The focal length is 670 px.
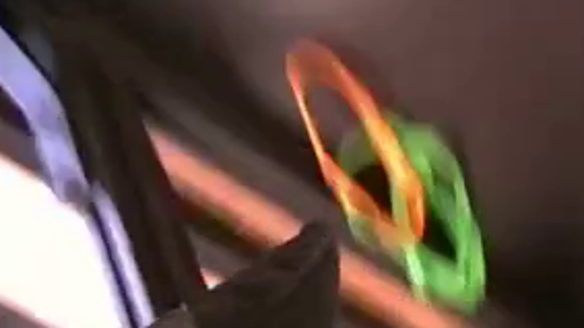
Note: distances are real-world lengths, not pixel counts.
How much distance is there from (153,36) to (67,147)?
52mm

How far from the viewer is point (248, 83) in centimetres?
24.3

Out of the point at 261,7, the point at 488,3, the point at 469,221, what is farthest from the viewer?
the point at 469,221

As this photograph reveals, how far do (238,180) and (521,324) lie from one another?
13.3cm

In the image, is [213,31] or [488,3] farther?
[213,31]

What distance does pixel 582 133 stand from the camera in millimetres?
215

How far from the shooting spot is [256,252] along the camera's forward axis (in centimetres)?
27.1

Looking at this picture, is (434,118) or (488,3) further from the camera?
(434,118)

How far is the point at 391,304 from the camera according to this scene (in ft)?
0.888

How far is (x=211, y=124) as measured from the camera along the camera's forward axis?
0.831 ft

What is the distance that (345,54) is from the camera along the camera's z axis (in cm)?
22.4

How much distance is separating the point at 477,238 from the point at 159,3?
0.143 metres

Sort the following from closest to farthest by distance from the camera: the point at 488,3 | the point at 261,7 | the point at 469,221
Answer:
the point at 488,3 → the point at 261,7 → the point at 469,221

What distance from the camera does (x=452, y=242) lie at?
253 mm

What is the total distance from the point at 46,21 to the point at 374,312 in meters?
0.160

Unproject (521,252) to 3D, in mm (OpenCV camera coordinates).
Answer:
(91, 36, 257)

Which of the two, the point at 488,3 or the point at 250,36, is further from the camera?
the point at 250,36

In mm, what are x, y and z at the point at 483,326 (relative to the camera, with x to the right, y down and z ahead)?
(79, 67, 268)

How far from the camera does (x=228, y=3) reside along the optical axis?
22.5cm

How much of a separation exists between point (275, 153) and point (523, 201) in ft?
0.308

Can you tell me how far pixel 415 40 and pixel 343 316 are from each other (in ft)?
0.418

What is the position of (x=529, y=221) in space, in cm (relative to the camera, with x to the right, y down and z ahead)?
(9.1, 2.3, 24.7)

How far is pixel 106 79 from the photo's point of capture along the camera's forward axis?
235 mm
